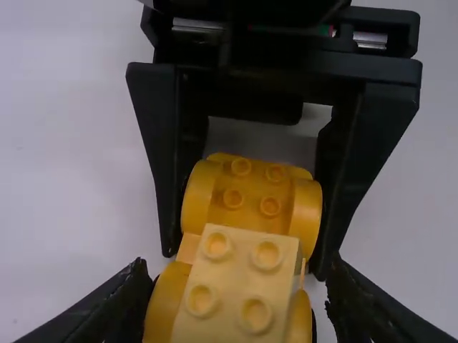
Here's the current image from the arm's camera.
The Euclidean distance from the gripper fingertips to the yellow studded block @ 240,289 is 1.7cm.
